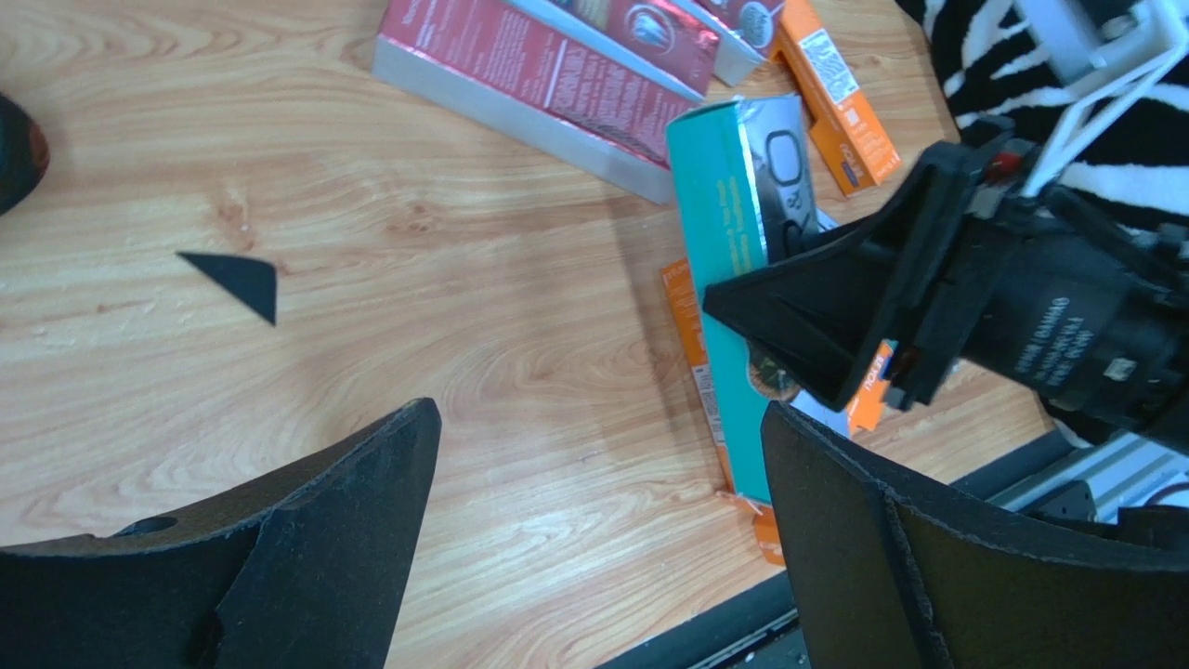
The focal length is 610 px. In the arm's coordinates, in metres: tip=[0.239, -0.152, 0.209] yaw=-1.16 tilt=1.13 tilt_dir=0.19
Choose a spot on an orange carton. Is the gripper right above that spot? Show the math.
Orange carton: pixel (848, 136)
Where the gripper would land: (447, 441)
Error right in the picture: about 0.280 m
Error up in the picture: about 0.235 m
Picture right, in the arm's axes = (cos(yaw), sin(yaw)) = (cos(-1.16), sin(-1.16)) = (0.399, -0.917)
Picture up, in the arm's axes = (-sin(yaw), cos(yaw)) = (0.917, 0.399)
Move = error right * picture right + error up * picture up = 0.280 * (0.399, -0.917) + 0.235 * (0.917, 0.399) = (0.327, -0.163) m
Target = tip + move = (0.239, -0.152) + (0.327, -0.163) = (0.566, -0.315) m
Length of the move = sqrt(0.327^2 + (-0.163)^2) = 0.365 m
Lined up (within 0.02 m)? 0.365 >= 0.02, so no
